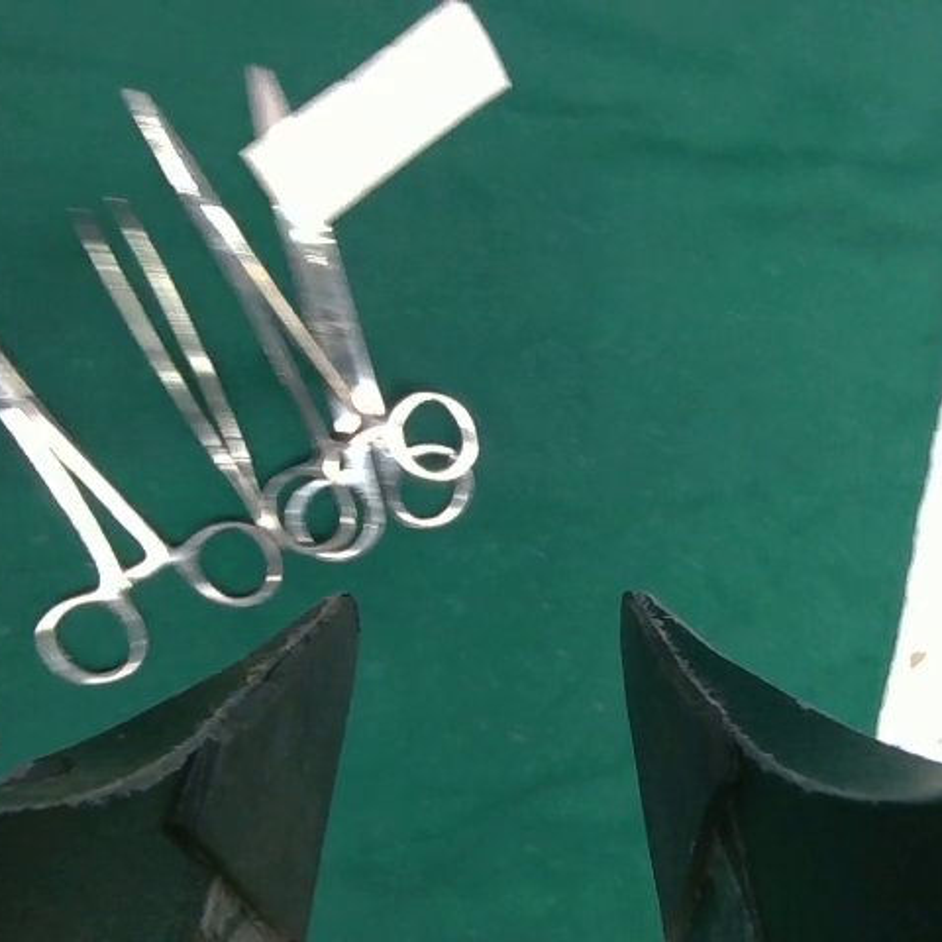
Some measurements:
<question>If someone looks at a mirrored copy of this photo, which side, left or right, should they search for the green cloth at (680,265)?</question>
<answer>Left.</answer>
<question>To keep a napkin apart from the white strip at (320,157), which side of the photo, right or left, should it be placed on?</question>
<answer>Right.</answer>
